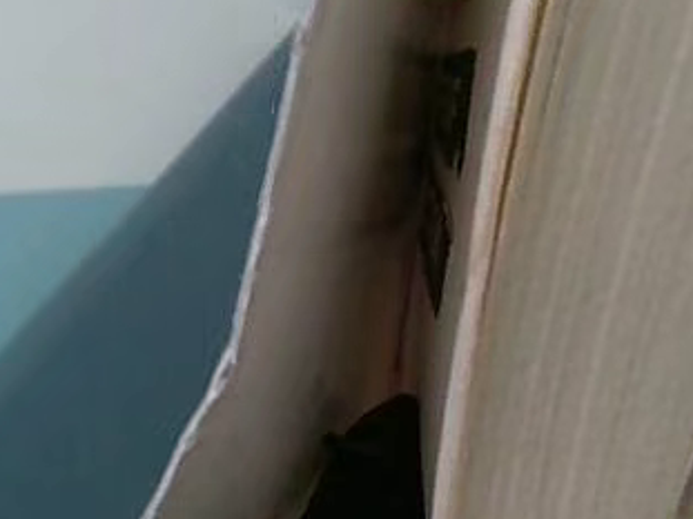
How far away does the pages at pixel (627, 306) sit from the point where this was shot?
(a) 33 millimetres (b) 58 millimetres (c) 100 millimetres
(b) 58 millimetres
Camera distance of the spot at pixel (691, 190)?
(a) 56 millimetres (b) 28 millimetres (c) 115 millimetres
(a) 56 millimetres
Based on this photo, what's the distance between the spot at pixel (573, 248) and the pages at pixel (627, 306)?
5 millimetres
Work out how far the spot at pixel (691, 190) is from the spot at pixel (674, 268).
5 millimetres
